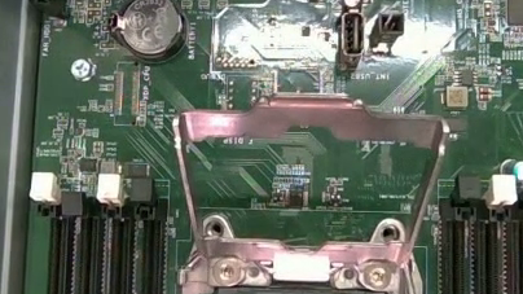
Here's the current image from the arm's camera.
Quick check: width of the round coin battery in millimeters?
Answer: 23 mm.
How far does the round coin battery at column 146, row 30 sit from the green motherboard at column 477, row 123 in millimeters?
Answer: 111 mm.
